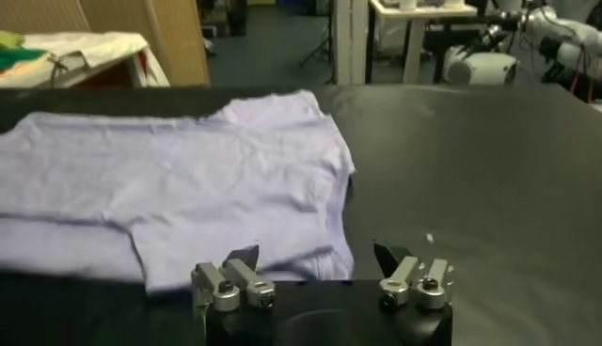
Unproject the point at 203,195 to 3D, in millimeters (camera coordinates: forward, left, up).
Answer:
(340, 110, -20)

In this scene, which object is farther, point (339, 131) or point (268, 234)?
point (339, 131)

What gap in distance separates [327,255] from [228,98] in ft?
1.296

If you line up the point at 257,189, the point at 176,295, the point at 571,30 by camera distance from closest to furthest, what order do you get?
the point at 176,295 < the point at 257,189 < the point at 571,30

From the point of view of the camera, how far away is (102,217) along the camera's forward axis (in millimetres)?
319

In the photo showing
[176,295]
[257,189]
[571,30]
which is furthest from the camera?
[571,30]

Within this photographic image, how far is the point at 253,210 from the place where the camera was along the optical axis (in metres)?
0.316

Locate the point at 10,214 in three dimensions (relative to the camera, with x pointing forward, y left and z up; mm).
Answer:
(335, 318, -41)

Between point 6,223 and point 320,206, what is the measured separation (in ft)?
1.083

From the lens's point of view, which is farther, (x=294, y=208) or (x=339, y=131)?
(x=339, y=131)

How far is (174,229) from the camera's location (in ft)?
0.979

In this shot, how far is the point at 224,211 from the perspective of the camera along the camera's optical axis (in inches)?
12.49

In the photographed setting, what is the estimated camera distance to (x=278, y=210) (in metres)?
0.315

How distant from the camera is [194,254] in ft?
0.894

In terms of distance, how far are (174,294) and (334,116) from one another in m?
0.333

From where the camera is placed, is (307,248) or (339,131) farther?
(339,131)

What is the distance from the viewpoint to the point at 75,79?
3.075ft

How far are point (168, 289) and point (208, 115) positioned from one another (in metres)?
0.330

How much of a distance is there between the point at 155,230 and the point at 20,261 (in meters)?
0.117

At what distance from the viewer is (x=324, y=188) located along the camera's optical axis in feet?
1.090

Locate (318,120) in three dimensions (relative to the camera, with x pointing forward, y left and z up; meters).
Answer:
(0.458, -0.020, 0.082)

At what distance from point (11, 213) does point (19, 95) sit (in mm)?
469

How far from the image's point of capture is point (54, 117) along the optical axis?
1.779ft
